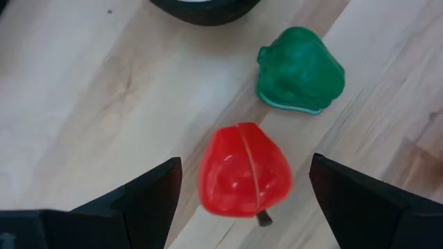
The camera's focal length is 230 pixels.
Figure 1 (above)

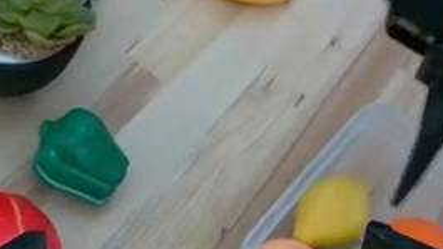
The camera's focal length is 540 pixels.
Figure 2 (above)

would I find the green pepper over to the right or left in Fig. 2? Left.
